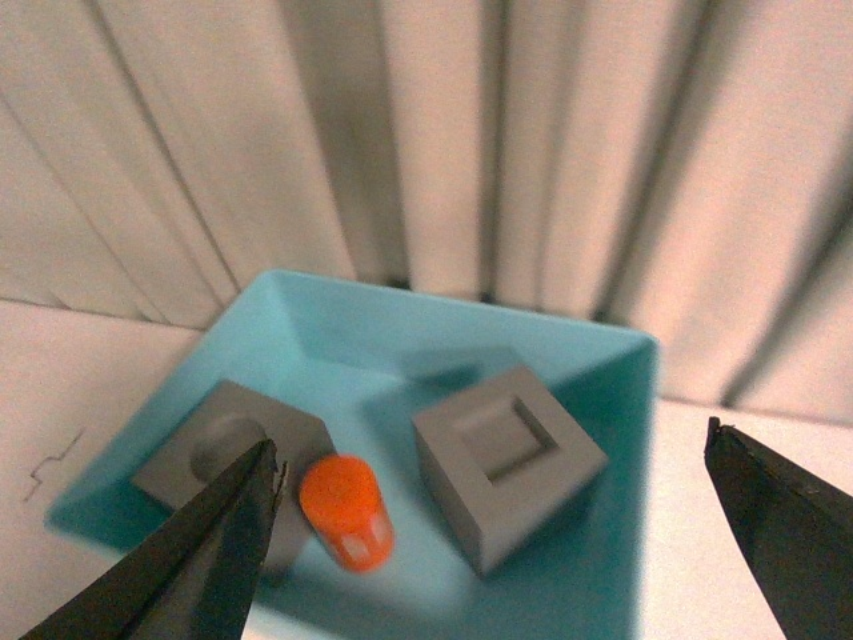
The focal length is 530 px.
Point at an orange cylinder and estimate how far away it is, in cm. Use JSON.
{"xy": [341, 503], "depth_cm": 29.9}
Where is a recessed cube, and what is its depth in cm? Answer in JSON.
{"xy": [504, 456], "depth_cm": 31.8}
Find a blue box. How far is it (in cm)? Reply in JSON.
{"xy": [356, 354], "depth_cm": 46.7}
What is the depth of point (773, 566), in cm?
8.3
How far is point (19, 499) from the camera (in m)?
0.43
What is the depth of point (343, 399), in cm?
45.7
